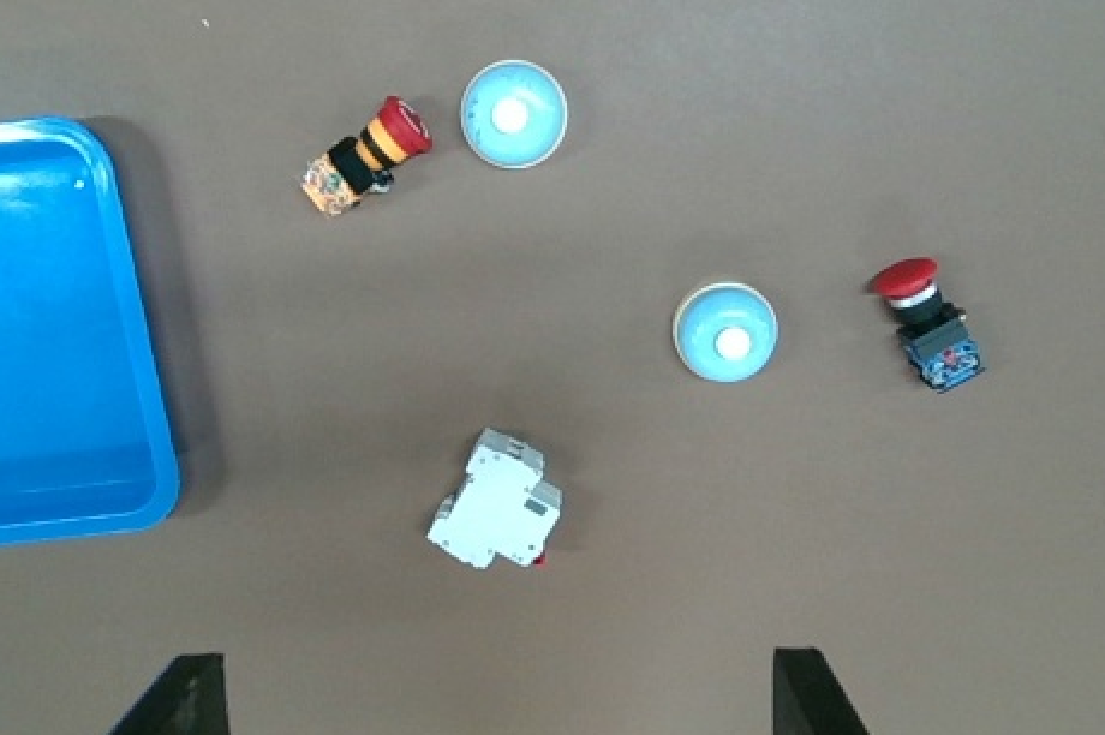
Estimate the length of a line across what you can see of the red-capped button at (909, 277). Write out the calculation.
Actual size ≈ 3.8 cm
Endpoints: (873, 289), (937, 268)
Size in the image = √((937 - 873)² + (289 - 268)²) = 67 px
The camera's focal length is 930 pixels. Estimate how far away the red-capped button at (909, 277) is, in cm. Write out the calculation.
Depth = focal length × actual size / size in the image = 930 × 3.8 / 67 = 52.7 cm
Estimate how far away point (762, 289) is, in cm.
58.7
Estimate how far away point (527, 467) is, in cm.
58.1
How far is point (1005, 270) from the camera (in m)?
0.579
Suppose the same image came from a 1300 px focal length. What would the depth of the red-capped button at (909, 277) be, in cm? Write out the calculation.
Depth = focal length × actual size / size in the image = 1300 × 3.8 / 67 = 73.7 cm
